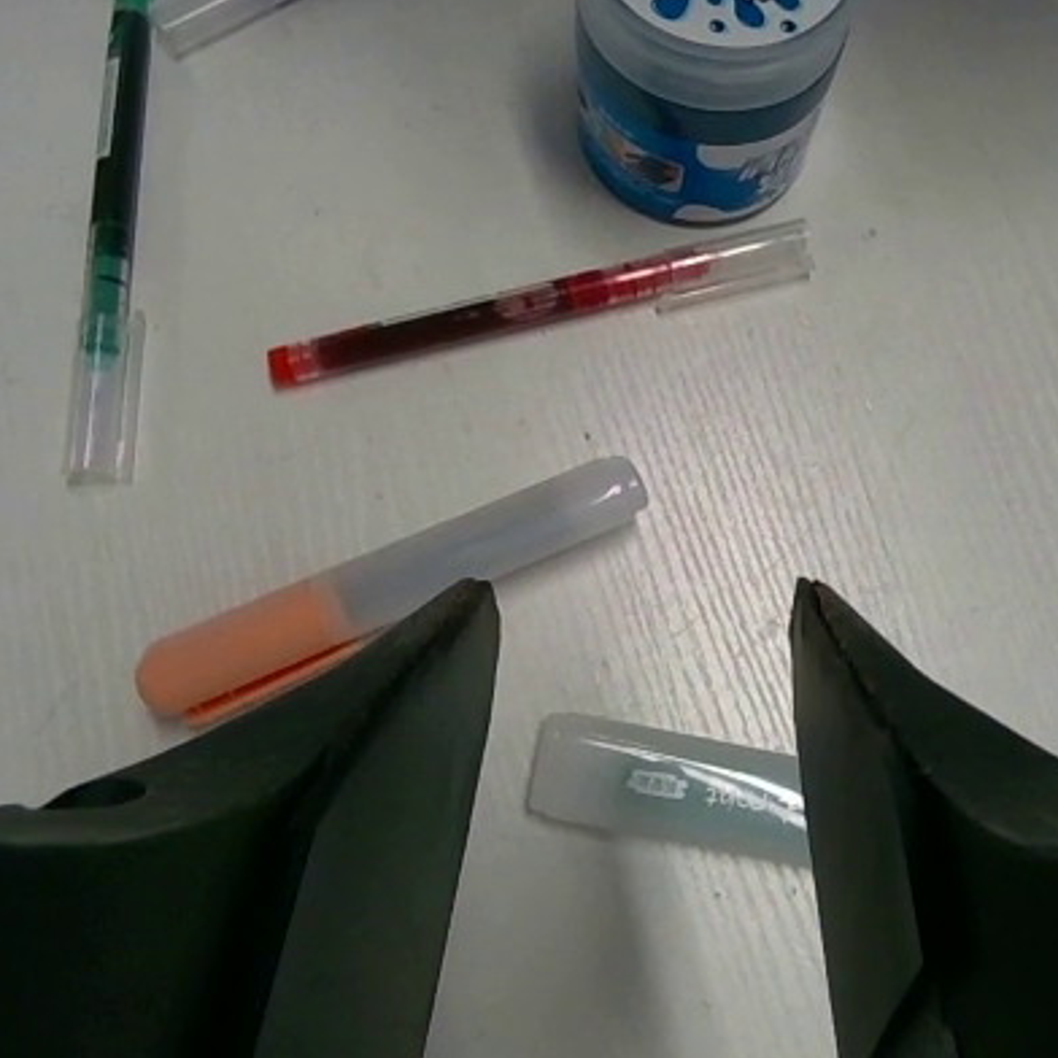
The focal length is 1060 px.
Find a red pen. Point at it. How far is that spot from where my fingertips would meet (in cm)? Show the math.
Where the fingertips would meet: at (641, 608), depth ≈ 14.9 cm
Red pen: at (767, 257), depth ≈ 28.1 cm
Forward = object depth − fingertip depth = 28.1 − 14.9 = 13.2 cm
Right of the fingertips ≈ 2.8 cm
Down from the fingertips ≈ -7.8 cm
Distance = √(forward² + right² + down²) = √(13.2² + 2.8² + (-7.8)²) = 15.6 cm
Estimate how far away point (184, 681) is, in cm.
22.6
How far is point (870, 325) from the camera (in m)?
0.283
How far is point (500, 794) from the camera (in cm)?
24.1
